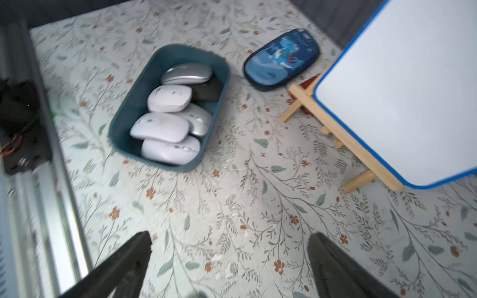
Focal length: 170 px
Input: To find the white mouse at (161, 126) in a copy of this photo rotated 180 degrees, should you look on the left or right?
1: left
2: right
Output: 2
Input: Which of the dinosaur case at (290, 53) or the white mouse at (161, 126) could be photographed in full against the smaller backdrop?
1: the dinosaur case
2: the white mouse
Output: 2
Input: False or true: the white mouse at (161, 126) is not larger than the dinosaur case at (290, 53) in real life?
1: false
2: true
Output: 2
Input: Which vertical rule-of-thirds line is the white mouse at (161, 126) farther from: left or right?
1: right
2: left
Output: 1
